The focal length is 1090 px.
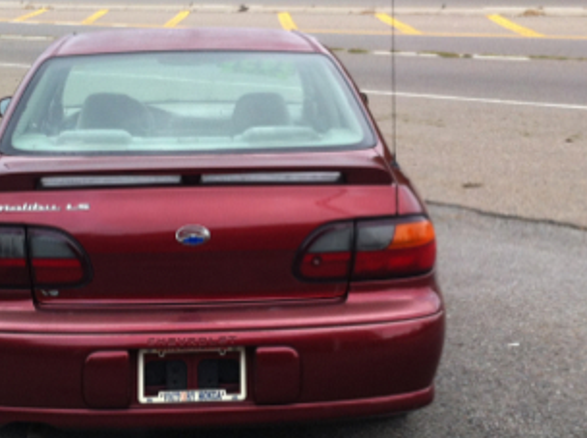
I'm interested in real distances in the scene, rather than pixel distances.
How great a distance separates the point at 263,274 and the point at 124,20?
25.9 meters

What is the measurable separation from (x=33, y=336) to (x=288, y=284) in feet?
2.53

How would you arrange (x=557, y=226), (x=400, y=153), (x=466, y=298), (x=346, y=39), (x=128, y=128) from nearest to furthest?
(x=128, y=128), (x=466, y=298), (x=557, y=226), (x=400, y=153), (x=346, y=39)

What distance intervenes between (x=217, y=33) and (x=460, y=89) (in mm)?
10654

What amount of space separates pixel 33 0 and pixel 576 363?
106ft

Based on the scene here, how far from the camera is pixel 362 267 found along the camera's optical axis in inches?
131

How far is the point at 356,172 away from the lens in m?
3.38

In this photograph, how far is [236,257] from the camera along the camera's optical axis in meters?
3.21

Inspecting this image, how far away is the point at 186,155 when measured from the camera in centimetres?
342

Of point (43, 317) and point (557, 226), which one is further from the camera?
point (557, 226)

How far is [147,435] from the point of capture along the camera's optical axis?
4.00m

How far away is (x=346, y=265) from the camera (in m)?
3.30

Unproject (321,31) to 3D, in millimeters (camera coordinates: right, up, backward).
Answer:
(602, 4110, -23984)

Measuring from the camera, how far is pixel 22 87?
4027 millimetres

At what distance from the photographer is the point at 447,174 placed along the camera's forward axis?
913 cm

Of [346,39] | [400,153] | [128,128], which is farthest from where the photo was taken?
[346,39]

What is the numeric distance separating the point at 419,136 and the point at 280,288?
26.4 feet

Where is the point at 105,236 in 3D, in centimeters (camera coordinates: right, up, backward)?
(-55, -5, -315)

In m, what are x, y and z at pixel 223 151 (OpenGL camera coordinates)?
(-0.23, 0.22, -3.47)

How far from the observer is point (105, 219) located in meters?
3.16

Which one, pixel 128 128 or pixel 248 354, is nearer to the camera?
pixel 248 354

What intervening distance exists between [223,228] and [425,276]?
0.68m

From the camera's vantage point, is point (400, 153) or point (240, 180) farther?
point (400, 153)
